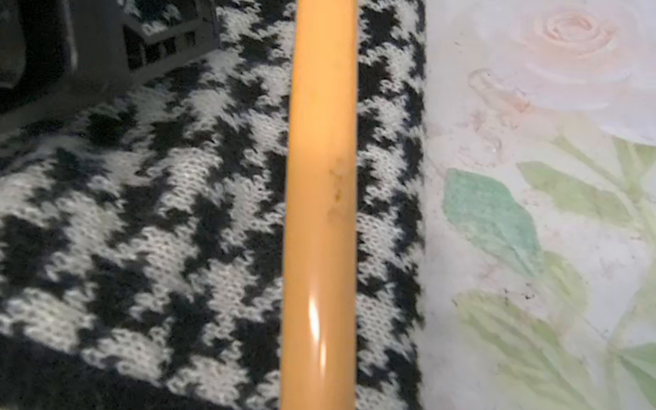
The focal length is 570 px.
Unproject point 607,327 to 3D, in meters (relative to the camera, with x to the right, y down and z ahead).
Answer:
(0.097, 0.040, 0.207)

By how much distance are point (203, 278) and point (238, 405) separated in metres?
0.04

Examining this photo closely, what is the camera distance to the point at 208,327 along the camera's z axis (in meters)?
0.16

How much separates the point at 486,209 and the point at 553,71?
0.301 ft

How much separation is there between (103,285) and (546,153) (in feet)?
0.62

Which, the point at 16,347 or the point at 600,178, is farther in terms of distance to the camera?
the point at 600,178

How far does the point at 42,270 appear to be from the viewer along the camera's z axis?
141 mm

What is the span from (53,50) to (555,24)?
26.5 cm

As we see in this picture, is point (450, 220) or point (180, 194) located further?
point (450, 220)

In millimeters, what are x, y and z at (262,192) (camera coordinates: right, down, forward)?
(-23, -4, 199)

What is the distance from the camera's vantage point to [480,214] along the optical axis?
23.2cm

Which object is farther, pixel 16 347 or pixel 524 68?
pixel 524 68

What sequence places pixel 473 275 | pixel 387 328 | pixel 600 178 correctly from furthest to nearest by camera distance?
pixel 600 178, pixel 473 275, pixel 387 328

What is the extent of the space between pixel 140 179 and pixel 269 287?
0.05m

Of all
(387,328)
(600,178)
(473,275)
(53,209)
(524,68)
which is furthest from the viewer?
(524,68)

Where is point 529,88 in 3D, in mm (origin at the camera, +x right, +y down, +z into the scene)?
(95, -52, 276)

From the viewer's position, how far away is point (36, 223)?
14.5 centimetres

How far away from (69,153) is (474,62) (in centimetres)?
19.8

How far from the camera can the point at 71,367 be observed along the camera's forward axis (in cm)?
13.6

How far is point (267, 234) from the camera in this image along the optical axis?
19.2 cm

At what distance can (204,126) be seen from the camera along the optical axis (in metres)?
0.20

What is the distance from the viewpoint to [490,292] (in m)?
0.21

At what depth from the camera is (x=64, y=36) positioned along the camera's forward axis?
0.11 metres
